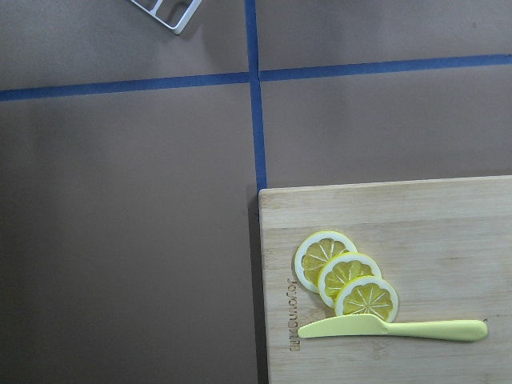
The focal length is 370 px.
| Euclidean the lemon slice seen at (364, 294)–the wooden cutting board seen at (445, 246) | 87 millimeters |
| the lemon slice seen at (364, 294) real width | 35 millimeters |
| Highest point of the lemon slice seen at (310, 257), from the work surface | 18 millimeters |
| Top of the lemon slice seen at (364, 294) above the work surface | 23 millimeters |
